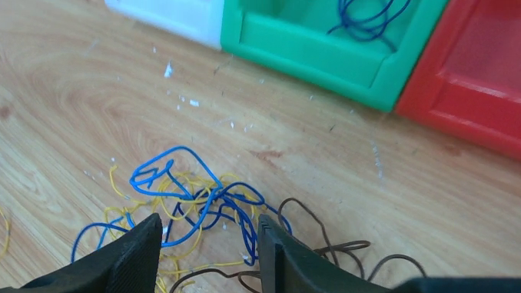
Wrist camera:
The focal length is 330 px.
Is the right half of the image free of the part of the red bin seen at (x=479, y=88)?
no
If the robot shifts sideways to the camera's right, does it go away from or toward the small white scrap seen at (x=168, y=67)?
away from
